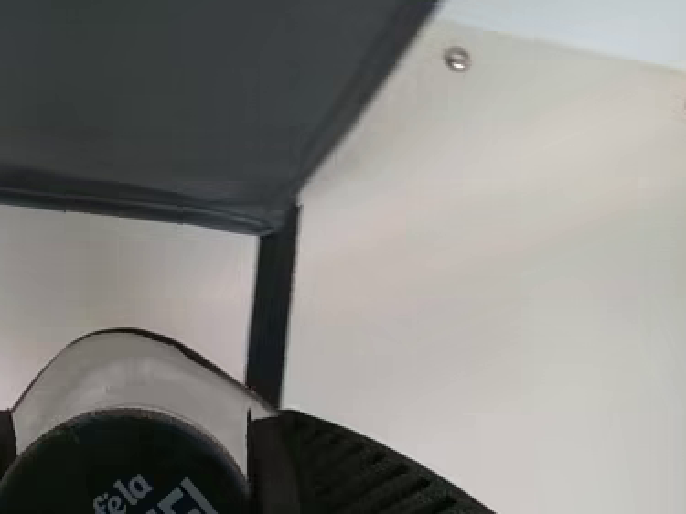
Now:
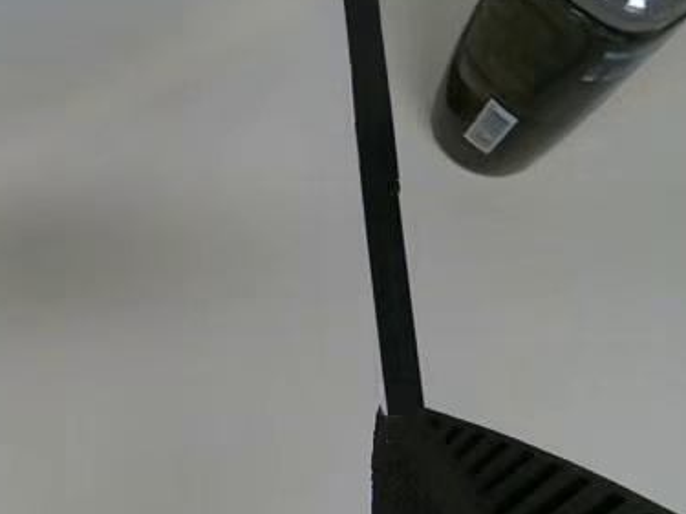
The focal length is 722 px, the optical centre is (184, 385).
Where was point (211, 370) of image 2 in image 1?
out of view
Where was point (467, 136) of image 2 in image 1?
out of view
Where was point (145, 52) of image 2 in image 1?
[8, 361]
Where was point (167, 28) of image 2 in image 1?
[40, 335]
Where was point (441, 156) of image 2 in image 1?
out of view
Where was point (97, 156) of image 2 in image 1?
out of view
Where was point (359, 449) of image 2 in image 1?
out of view
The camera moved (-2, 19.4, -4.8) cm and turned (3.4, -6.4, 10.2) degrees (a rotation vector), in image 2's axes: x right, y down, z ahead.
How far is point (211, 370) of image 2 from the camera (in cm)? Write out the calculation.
In image 1: out of view, so can't triangulate
Estimated depth ≈ 33.9 cm
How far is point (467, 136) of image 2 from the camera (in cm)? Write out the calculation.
In image 1: out of view, so can't triangulate
Estimated depth ≈ 33.9 cm
